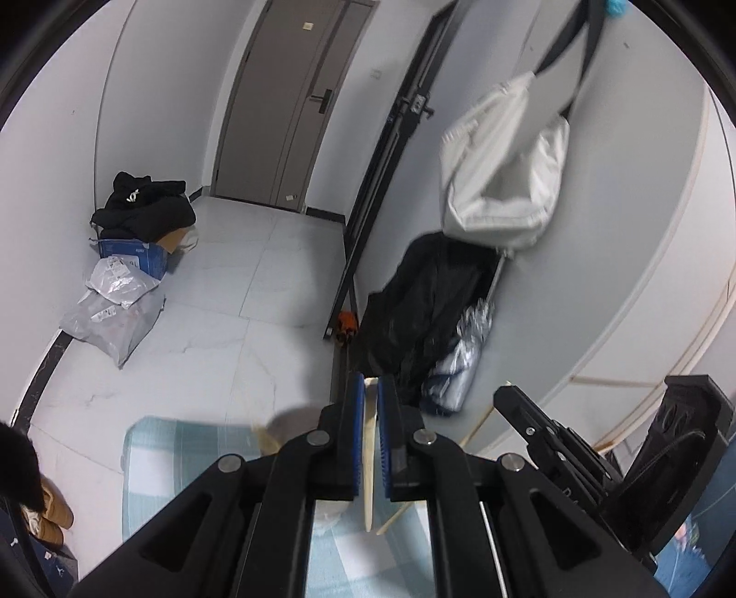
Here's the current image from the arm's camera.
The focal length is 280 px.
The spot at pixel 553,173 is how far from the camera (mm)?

312 mm.

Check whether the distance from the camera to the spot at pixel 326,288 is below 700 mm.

No.

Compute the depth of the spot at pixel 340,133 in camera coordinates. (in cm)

190.2 cm.

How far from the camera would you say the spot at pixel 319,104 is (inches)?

68.0 in.

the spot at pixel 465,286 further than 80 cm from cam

No.

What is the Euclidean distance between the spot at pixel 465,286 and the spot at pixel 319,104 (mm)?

2101 mm.

